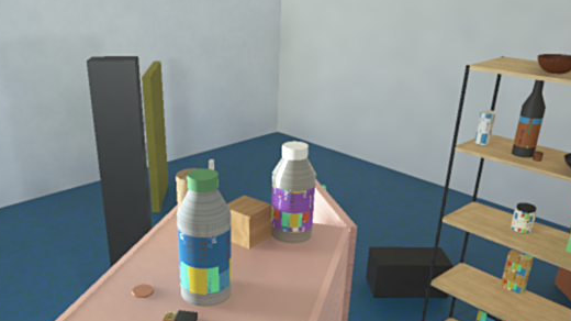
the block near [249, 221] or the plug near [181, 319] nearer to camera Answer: The plug
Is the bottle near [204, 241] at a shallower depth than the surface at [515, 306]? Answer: Yes
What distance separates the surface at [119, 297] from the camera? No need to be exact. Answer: 21 inches
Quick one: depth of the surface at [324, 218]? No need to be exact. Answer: 32 inches
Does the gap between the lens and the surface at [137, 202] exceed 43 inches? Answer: Yes
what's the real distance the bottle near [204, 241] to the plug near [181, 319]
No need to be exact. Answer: 3 inches
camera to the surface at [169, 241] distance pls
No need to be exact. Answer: 26 inches
